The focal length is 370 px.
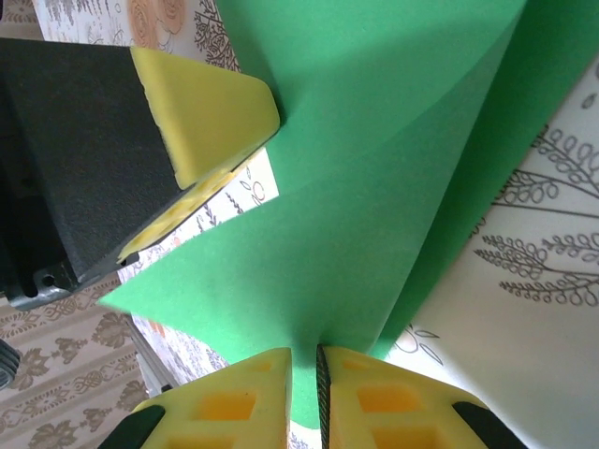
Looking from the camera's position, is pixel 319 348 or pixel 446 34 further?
pixel 319 348

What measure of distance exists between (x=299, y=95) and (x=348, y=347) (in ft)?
0.23

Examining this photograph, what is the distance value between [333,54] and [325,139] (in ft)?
0.07

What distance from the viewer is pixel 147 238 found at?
10.4cm

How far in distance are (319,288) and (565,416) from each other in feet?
0.18

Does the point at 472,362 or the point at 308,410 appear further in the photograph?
the point at 308,410

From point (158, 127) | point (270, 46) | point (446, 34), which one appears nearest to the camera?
point (446, 34)

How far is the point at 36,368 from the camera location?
1.824 feet

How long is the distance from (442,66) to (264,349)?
0.262 feet

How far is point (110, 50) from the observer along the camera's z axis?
0.08 m

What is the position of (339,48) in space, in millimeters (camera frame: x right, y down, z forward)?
(9, -42, 87)

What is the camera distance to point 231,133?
0.318 ft

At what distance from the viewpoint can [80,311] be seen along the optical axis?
1.912 ft

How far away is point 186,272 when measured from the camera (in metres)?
0.09

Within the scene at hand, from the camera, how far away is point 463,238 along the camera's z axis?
3.00 inches

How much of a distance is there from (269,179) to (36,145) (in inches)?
2.69

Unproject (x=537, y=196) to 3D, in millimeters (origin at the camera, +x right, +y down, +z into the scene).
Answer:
(41, -5, 63)

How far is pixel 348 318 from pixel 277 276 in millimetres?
21

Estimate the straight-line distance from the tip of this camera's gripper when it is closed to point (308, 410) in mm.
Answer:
22

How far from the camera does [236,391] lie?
0.07 metres

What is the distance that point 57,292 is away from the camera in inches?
3.68

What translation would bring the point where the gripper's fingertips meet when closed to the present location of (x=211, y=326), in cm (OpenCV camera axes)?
(-2.5, -0.8, 0.4)

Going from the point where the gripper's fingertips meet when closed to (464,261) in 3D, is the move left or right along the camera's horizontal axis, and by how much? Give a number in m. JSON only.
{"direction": "right", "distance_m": 0.034}

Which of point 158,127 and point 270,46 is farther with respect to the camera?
point 270,46

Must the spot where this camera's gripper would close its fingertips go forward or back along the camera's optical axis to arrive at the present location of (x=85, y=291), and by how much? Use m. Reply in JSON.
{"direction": "forward", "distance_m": 0.489}

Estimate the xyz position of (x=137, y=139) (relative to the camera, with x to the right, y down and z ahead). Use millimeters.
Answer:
(-39, -20, 86)

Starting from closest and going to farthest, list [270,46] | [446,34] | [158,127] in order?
1. [446,34]
2. [158,127]
3. [270,46]
